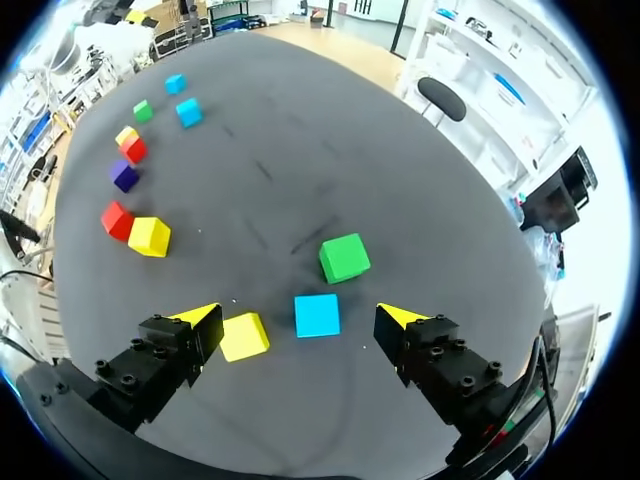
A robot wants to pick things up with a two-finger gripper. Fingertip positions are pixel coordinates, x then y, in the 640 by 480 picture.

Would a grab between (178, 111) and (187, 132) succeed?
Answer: Yes

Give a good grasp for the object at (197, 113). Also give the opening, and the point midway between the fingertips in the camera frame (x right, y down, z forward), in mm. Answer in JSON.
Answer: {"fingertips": [[175, 125], [205, 109]], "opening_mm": 51, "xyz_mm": [-171, -172, 245]}

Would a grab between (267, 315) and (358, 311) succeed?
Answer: Yes

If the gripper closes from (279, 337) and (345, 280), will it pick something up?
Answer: No

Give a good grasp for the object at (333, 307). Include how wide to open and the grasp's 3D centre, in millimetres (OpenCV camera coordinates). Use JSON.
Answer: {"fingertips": [[281, 317], [345, 313]], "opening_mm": 52, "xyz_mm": [6, 66, 159]}

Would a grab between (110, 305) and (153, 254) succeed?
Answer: No

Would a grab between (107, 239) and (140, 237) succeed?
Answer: No

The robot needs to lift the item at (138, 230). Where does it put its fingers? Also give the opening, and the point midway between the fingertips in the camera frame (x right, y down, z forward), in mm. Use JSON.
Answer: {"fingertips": [[150, 274], [152, 212]], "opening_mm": 69, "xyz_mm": [-158, 9, 172]}

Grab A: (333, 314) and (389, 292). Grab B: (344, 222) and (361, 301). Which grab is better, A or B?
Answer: B

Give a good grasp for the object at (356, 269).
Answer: [[311, 272], [367, 253]]

